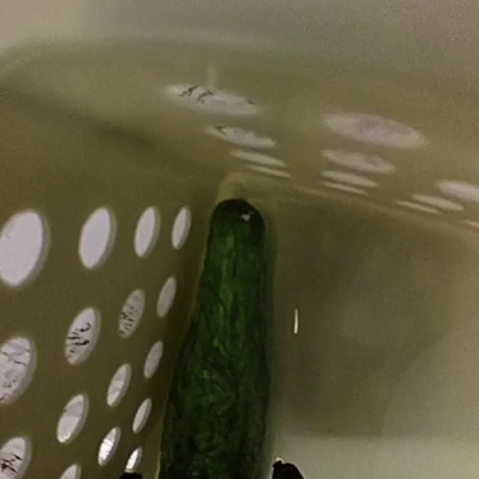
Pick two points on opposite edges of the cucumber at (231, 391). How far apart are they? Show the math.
True size ≈ 2.2 cm
Edges: (172, 386), (267, 395)
Size in the image = sqrt((267 - 172)^2 + (395 - 386)^2) = 95 px
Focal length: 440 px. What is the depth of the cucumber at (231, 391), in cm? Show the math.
Distance = focal length * true size / size in the image = 440 * 2.2 / 95 = 10.2 cm
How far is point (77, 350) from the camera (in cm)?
6.8
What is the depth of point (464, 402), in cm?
9.6
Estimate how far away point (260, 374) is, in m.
0.099
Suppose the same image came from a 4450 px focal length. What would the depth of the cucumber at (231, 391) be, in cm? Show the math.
Distance = focal length * true size / size in the image = 4450 * 2.2 / 95 = 103.1 cm
